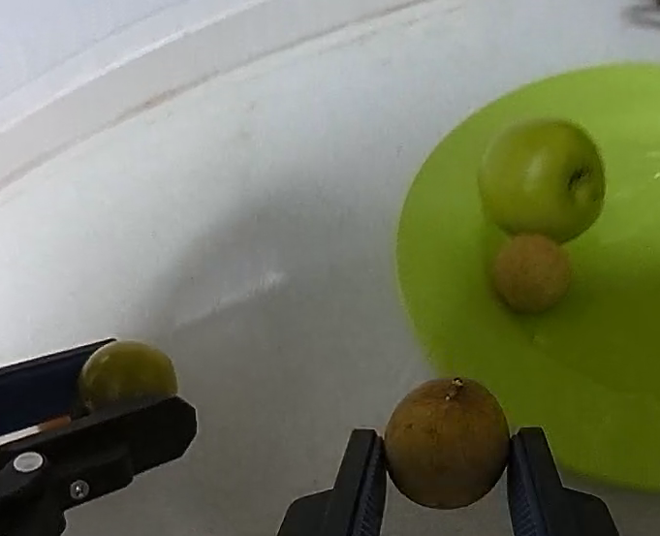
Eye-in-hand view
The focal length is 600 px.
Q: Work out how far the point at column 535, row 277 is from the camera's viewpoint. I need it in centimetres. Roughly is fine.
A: 20
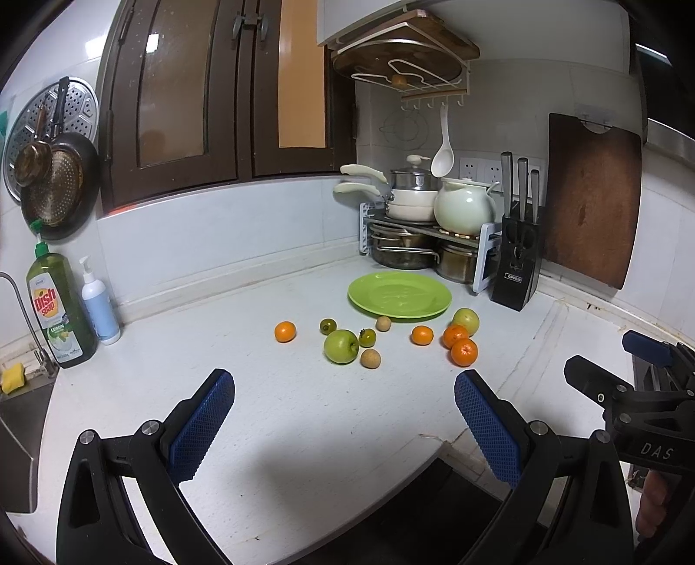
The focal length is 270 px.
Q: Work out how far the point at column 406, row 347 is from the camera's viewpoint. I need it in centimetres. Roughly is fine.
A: 41
